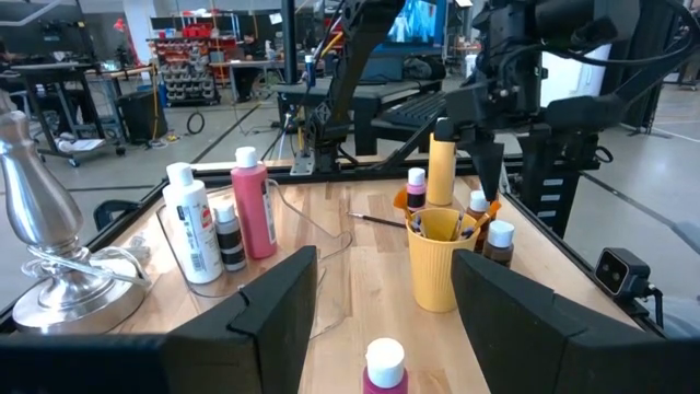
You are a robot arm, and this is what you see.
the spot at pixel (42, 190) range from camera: 15 in
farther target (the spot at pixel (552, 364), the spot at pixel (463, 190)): The spot at pixel (463, 190)
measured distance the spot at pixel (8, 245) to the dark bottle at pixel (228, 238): 95 in
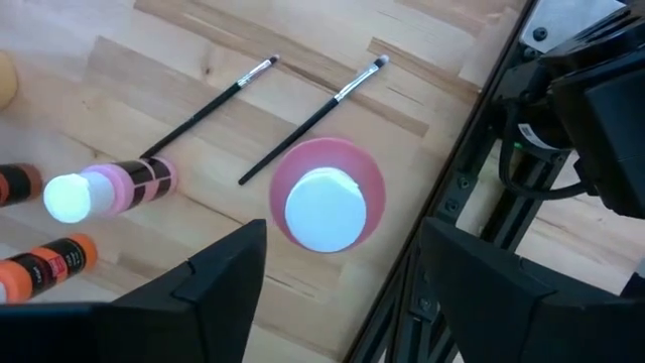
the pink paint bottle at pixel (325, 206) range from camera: 4 in
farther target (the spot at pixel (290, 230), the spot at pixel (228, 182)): The spot at pixel (228, 182)
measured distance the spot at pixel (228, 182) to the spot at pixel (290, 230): 7 in
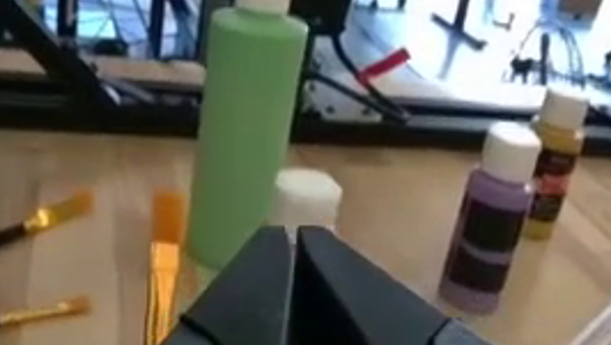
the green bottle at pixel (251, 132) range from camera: 15 in
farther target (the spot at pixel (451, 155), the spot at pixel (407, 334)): The spot at pixel (451, 155)
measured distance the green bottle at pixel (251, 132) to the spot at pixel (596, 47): 159 in
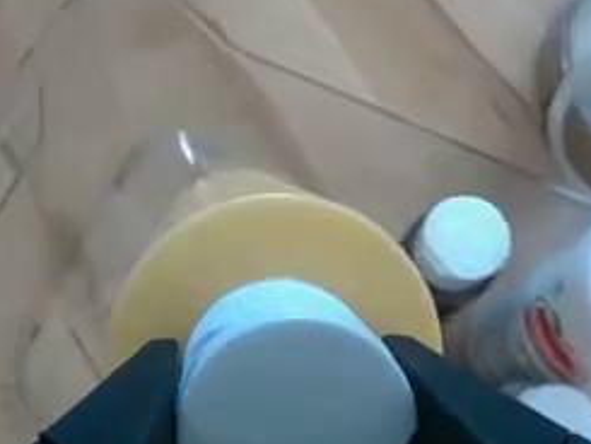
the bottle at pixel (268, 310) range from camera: 4 in
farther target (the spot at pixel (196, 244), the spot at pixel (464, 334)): The spot at pixel (464, 334)
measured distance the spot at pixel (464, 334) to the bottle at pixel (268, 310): 10 in
